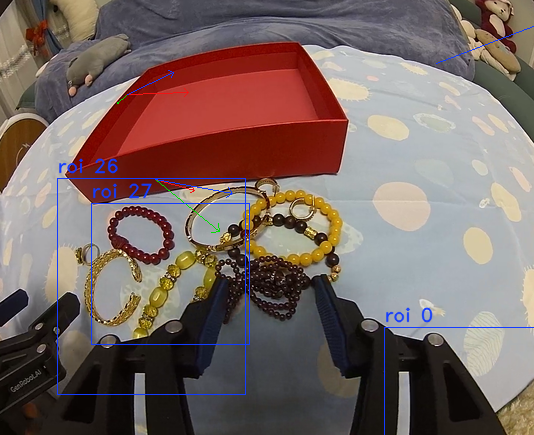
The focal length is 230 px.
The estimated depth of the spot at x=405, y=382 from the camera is nine centimetres.
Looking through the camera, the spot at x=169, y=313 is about thirteen centimetres away.
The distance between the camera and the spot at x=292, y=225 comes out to fifteen centimetres.
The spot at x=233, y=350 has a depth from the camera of eleven centimetres.
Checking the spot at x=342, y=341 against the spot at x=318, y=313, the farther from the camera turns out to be the spot at x=318, y=313.
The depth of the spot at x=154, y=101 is thirty centimetres.
